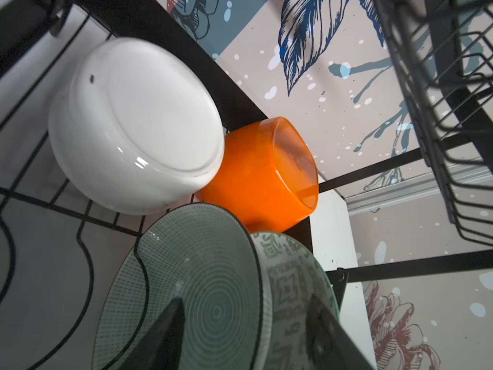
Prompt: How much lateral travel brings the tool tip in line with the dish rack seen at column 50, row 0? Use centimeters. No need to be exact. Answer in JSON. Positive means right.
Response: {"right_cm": -11}

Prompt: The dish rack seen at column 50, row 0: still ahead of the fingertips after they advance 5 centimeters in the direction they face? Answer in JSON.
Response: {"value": true}

